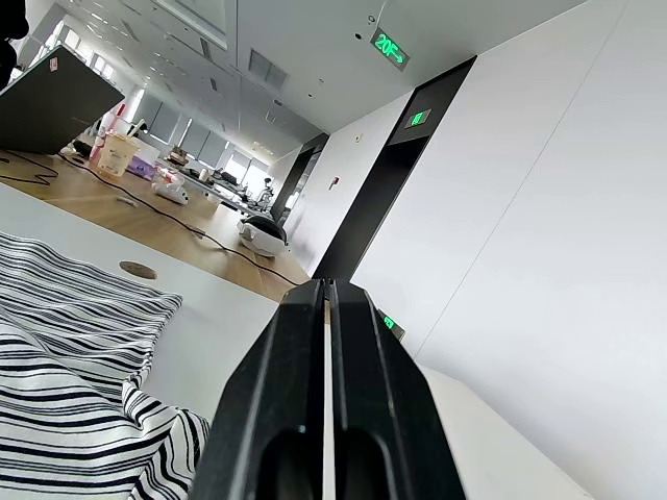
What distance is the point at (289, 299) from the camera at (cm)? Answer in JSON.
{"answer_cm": 8.0}
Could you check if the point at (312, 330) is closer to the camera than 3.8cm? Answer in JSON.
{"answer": false}
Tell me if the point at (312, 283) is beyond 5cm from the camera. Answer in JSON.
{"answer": true}
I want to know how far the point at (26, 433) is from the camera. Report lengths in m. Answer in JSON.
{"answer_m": 0.162}
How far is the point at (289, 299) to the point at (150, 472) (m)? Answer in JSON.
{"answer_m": 0.165}
